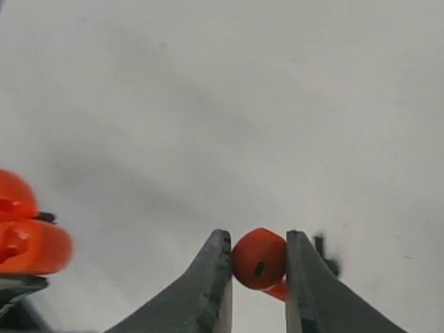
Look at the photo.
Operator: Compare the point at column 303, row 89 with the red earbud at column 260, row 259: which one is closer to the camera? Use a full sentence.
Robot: Weighing the point at column 303, row 89 against the red earbud at column 260, row 259 for camera distance, the nearer is the red earbud at column 260, row 259.
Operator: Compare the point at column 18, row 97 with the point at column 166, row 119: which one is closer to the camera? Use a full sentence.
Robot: Weighing the point at column 18, row 97 against the point at column 166, row 119 for camera distance, the nearer is the point at column 166, row 119.
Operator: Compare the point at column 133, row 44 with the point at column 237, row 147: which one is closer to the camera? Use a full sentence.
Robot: Weighing the point at column 133, row 44 against the point at column 237, row 147 for camera distance, the nearer is the point at column 237, row 147.
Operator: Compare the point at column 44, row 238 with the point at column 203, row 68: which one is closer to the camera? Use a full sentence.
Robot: Weighing the point at column 44, row 238 against the point at column 203, row 68 for camera distance, the nearer is the point at column 44, row 238.
